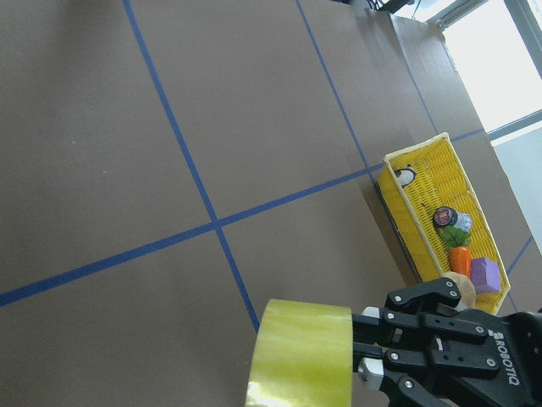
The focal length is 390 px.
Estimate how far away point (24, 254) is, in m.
0.36
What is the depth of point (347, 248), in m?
0.66
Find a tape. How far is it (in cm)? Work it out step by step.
Location: (301, 358)
Endpoints: (254, 353), (351, 353)
Apparent span = 351 − 254 = 97 px
True span ≈ 5.3 cm
Distance = focal length × true span / apparent span = 390 × 5.3 / 97 = 21.3 cm
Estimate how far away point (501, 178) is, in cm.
130.0
